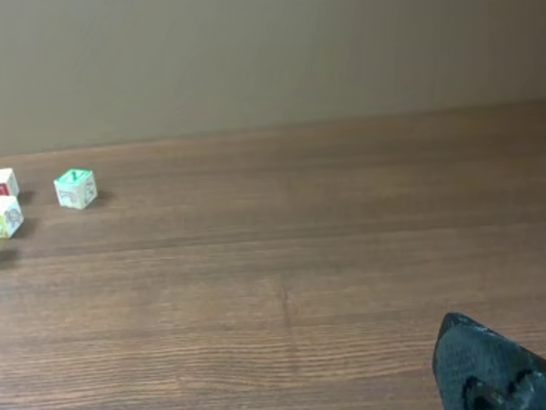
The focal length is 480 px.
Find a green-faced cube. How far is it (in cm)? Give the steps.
Pixel: (77, 192)
Endpoints: (71, 170), (81, 209)
Size in the image = √((81 - 71)² + (209 - 170)²) = 40 px
Actual size ≈ 4.2 cm
Depth = focal length × actual size / size in the image = 480 × 4.2 / 40 = 50.4 cm
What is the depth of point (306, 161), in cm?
54.2
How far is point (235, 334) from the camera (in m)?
0.328
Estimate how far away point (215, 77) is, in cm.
60.5
